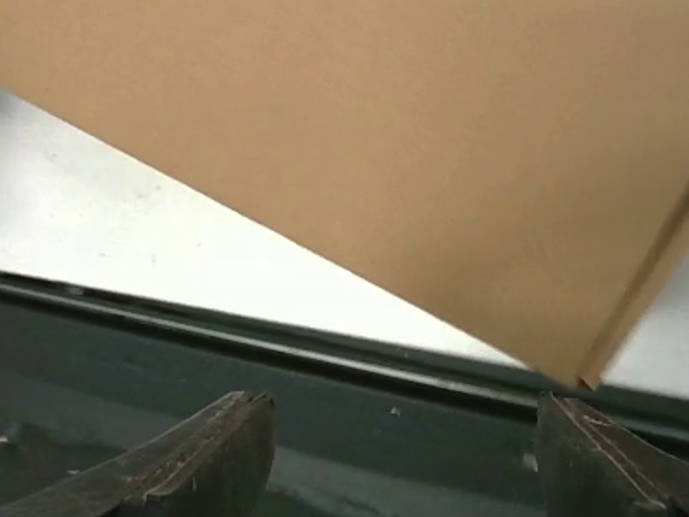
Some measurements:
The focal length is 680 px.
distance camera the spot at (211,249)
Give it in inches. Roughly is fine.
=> I'd say 12 in.
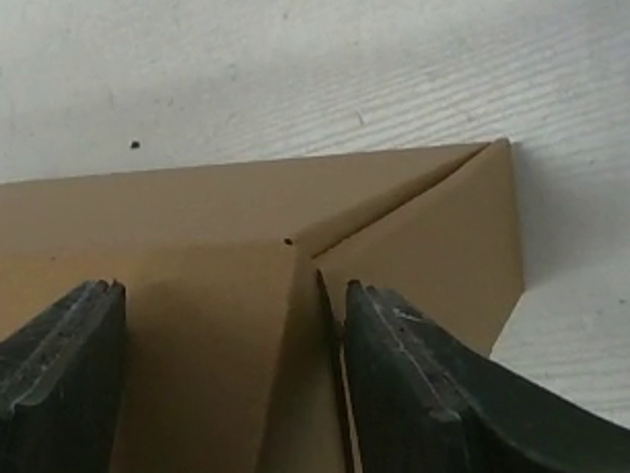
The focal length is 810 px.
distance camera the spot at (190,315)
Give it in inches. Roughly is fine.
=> I'd say 6 in.
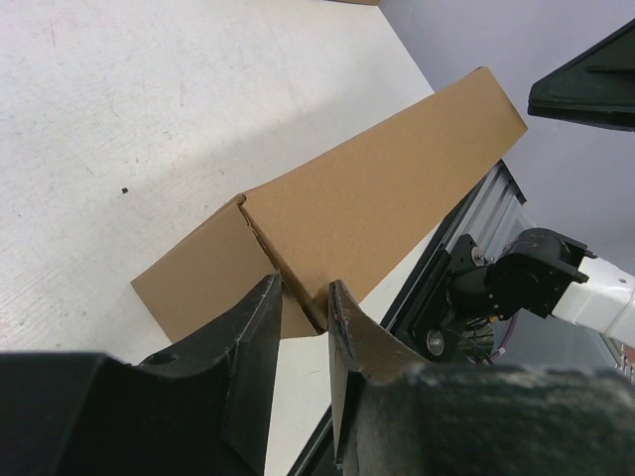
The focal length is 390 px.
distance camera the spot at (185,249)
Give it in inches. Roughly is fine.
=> I'd say 7 in.
